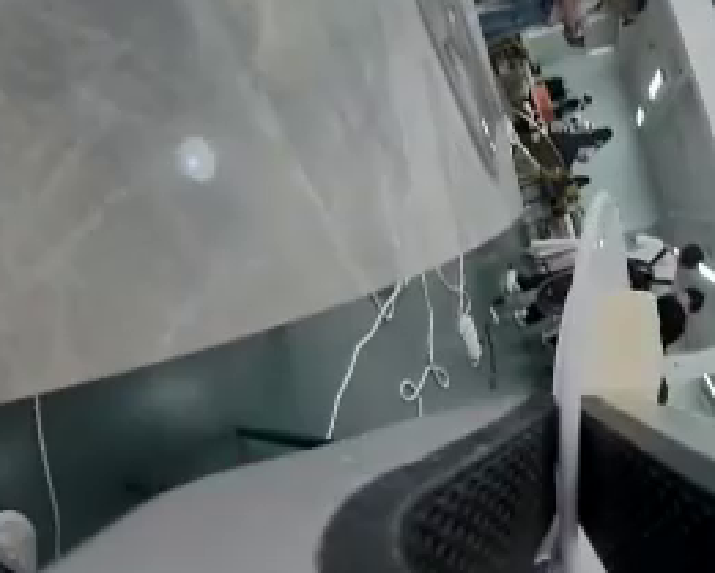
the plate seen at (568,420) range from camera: 93 millimeters
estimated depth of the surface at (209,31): 220 millimeters
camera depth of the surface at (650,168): 4614 millimeters
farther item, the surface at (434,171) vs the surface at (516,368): the surface at (516,368)
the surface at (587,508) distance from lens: 93 millimeters
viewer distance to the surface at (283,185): 266 millimeters
